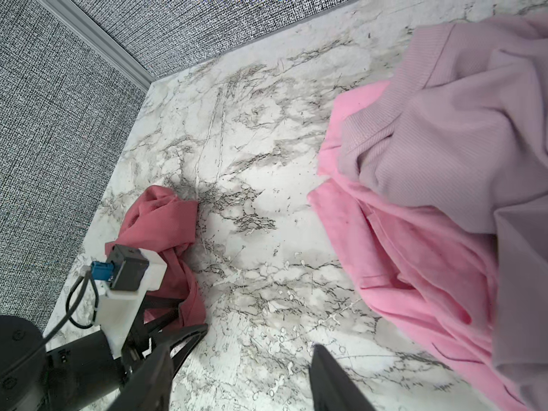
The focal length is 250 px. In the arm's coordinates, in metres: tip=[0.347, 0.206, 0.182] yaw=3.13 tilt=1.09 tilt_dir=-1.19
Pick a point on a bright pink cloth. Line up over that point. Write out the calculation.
Bright pink cloth: at (421, 267)
Spot straight below the gripper: (355, 360)
Gap right in the image ≈ 0.065 m
Gap up in the image ≈ 0.052 m
Image right, in the arm's axes = (cos(yaw), sin(yaw)) = (cos(3.13), sin(3.13)) = (-1.000, 0.012)
Image up, in the arm's axes = (-sin(yaw), cos(yaw)) = (-0.012, -1.000)
Move = gap right × image right + gap up × image up = 0.065 × (-1.000, 0.012) + 0.052 × (-0.012, -1.000) = (-0.066, -0.051) m
Goal = tip + move = (0.347, 0.206) + (-0.066, -0.051) = (0.281, 0.155) m
Distance to move = √((-0.066)² + (-0.051)²) = 0.083 m
Already lined up (within 0.02 m)? 0.083 ≥ 0.02, so no
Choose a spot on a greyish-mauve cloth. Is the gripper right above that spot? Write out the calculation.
Greyish-mauve cloth: at (483, 135)
Spot straight below the gripper: (355, 360)
Gap right in the image ≈ 0.114 m
Gap up in the image ≈ 0.104 m
Image right, in the arm's axes = (cos(yaw), sin(yaw)) = (cos(3.13), sin(3.13)) = (-1.000, 0.012)
Image up, in the arm's axes = (-sin(yaw), cos(yaw)) = (-0.012, -1.000)
Move = gap right × image right + gap up × image up = 0.114 × (-1.000, 0.012) + 0.104 × (-0.012, -1.000) = (-0.115, -0.103) m
Goal = tip + move = (0.347, 0.206) + (-0.115, -0.103) = (0.232, 0.103) m
Distance to move = √((-0.115)² + (-0.103)²) = 0.154 m
Lined up (within 0.02 m)? 0.154 ≥ 0.02, so no
